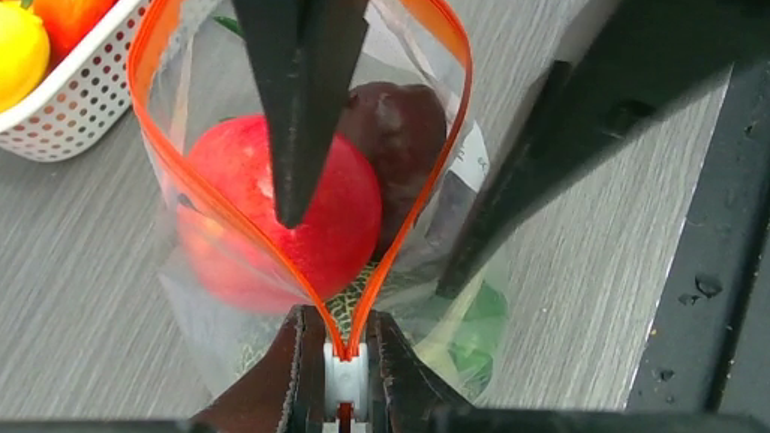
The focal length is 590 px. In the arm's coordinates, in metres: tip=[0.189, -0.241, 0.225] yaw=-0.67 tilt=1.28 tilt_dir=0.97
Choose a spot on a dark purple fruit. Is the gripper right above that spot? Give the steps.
Dark purple fruit: pixel (394, 123)
Where the gripper would land: (431, 419)
Gap right in the picture ~ 0.004 m
Gap up in the picture ~ 0.111 m
Picture right, in the arm's axes = (cos(yaw), sin(yaw)) = (cos(-0.67), sin(-0.67)) = (0.784, -0.621)
Picture up, in the arm's axes = (-sin(yaw), cos(yaw)) = (0.621, 0.784)
Move = gap right * picture right + gap up * picture up = 0.004 * (0.784, -0.621) + 0.111 * (0.621, 0.784) = (0.072, 0.085) m
Goal = tip + move = (0.189, -0.241) + (0.072, 0.085) = (0.261, -0.156) m
Length of the move = sqrt(0.072**2 + 0.085**2) = 0.111 m
Lined up (within 0.02 m)? 0.111 >= 0.02, so no
